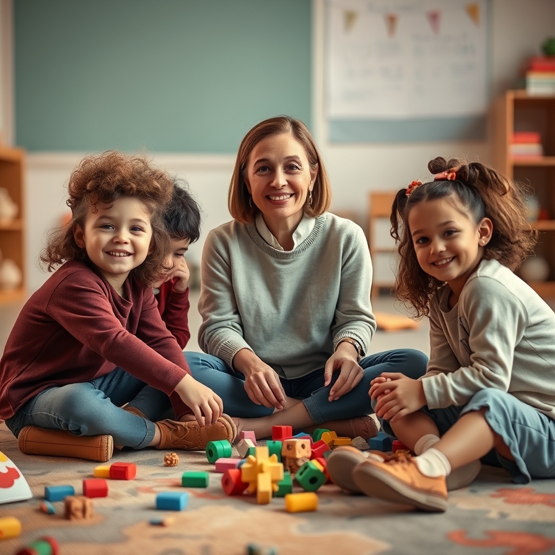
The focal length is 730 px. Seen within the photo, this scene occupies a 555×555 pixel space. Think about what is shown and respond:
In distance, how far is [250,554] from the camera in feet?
2.68

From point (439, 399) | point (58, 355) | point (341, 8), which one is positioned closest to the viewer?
point (439, 399)

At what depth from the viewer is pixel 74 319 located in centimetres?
130

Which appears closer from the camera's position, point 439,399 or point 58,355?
point 439,399

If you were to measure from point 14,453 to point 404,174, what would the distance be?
12.2 ft

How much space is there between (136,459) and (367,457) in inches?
17.1

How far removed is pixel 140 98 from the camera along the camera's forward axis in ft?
15.2

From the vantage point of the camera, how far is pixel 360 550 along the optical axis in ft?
2.79

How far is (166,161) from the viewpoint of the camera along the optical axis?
182 inches

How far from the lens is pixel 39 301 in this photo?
1.35m

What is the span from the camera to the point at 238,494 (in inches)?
42.6

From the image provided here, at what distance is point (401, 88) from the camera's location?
15.0 feet

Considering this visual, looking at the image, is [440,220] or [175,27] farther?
[175,27]

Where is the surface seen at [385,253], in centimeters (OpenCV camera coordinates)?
(67, -15, 453)

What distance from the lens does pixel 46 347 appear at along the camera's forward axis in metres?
1.36

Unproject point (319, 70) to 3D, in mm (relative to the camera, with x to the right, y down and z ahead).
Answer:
(267, -1304, 4594)

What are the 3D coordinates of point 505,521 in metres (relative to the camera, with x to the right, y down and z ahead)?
(0.30, 0.32, 0.95)

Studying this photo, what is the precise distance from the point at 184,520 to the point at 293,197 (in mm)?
772

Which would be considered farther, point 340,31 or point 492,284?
point 340,31

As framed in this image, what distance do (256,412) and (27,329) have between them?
1.56 feet

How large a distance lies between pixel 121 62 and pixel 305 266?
3.47m

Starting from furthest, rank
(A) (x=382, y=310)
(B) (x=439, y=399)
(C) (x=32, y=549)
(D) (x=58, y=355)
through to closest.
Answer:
(A) (x=382, y=310) → (D) (x=58, y=355) → (B) (x=439, y=399) → (C) (x=32, y=549)

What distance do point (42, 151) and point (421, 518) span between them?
13.8 feet
